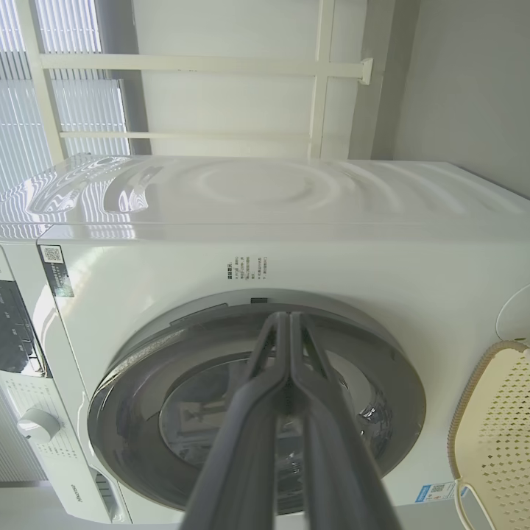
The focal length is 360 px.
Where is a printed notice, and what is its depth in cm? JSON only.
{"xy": [248, 267], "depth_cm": 40.2}
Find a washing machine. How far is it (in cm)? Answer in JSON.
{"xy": [127, 266], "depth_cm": 39.2}
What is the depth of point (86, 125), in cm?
103.6
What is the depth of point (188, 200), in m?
0.48
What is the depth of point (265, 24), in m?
0.96
